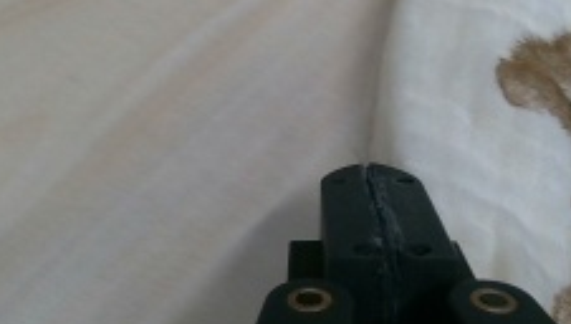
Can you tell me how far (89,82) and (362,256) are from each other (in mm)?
84

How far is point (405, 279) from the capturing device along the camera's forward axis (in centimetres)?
7.5

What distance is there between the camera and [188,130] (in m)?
0.12

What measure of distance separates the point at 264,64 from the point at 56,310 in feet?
0.23

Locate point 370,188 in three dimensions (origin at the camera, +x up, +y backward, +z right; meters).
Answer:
(-0.005, -0.093, 0.015)

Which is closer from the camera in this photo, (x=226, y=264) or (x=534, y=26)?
(x=226, y=264)

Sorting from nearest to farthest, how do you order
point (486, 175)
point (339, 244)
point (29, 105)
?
point (339, 244) → point (486, 175) → point (29, 105)

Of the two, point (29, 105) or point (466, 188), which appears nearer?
point (466, 188)

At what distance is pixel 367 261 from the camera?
0.247 ft

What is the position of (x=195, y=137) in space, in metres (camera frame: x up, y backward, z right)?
(0.005, -0.124, -0.020)

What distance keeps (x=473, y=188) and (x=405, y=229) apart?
0.02 m

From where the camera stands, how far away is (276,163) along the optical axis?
4.78 inches

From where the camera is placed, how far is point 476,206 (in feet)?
0.32

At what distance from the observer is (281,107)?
12.7 cm

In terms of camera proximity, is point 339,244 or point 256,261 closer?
point 339,244

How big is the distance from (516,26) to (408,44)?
2.9 cm

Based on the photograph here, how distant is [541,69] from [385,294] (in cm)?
8.0

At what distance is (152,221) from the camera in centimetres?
11.6

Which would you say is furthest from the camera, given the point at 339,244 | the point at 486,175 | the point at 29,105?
the point at 29,105

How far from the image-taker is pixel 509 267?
9.1 cm

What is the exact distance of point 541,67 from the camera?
4.98 inches

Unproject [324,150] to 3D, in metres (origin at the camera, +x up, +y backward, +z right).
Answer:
(0.002, -0.123, 0.009)
